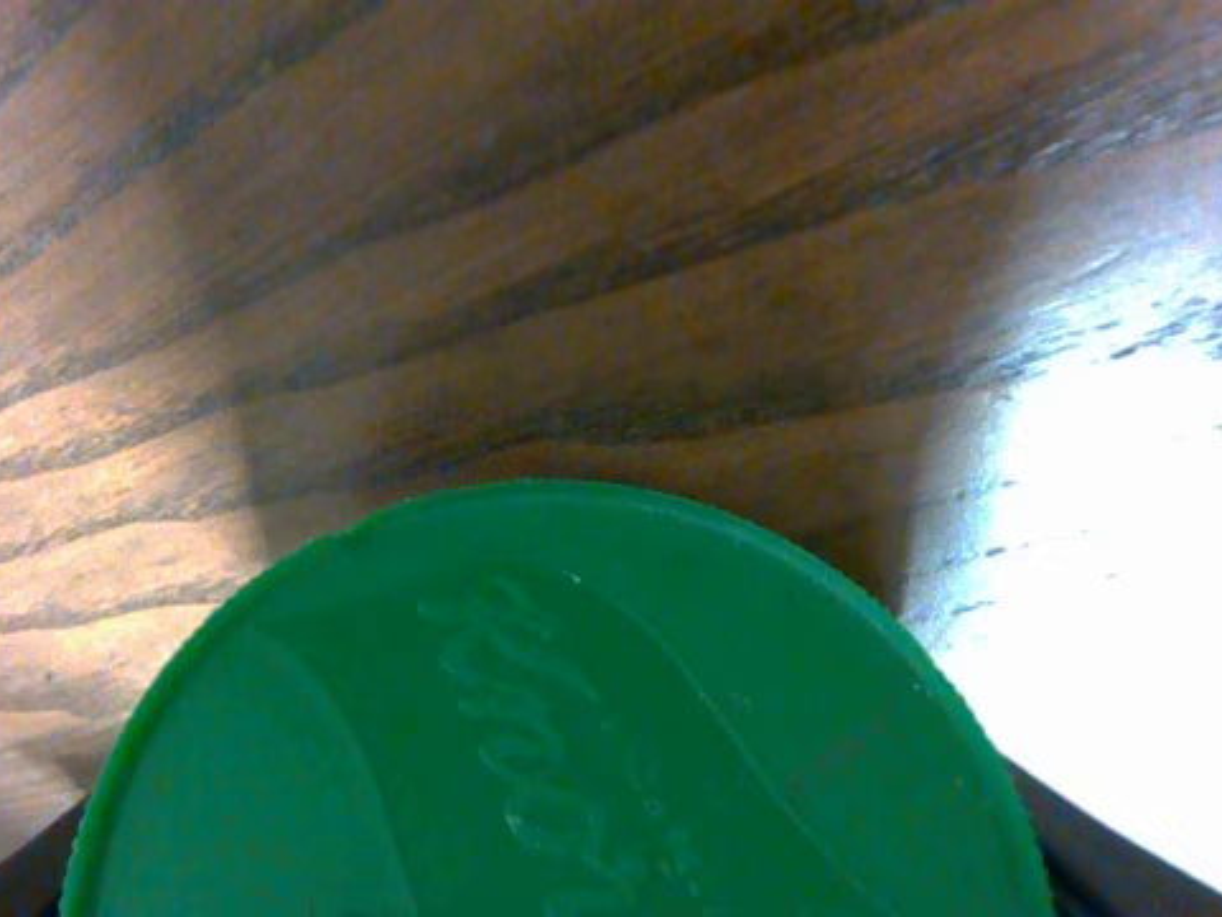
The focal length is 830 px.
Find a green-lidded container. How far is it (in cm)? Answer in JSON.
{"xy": [548, 704], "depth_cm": 6.0}
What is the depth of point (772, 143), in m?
0.063
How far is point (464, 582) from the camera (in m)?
0.064
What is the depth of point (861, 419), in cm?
7.6
